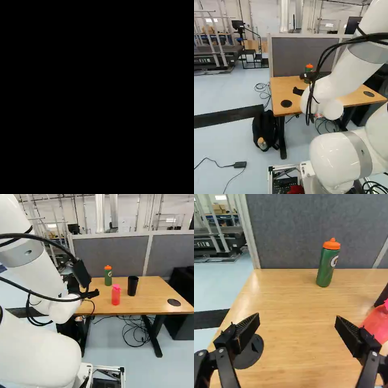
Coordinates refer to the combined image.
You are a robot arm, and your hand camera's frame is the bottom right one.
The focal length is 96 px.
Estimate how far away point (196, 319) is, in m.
1.116
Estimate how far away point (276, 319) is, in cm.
34.6
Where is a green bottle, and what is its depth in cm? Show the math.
Pixel: (326, 268)
Edges: (322, 287), (333, 237)
Span in pixels = √((333 − 322)² + (287 − 237)²) = 51 px
True span ≈ 22.2 cm
Distance = focal length × true span / span in pixels = 96 × 22.2 / 51 = 41.8 cm
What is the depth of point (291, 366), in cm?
24.4
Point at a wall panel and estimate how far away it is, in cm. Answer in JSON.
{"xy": [325, 218], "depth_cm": 51.4}
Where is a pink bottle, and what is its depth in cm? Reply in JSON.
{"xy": [382, 323], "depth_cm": 21.4}
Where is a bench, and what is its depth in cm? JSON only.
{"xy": [289, 327], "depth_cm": 32.6}
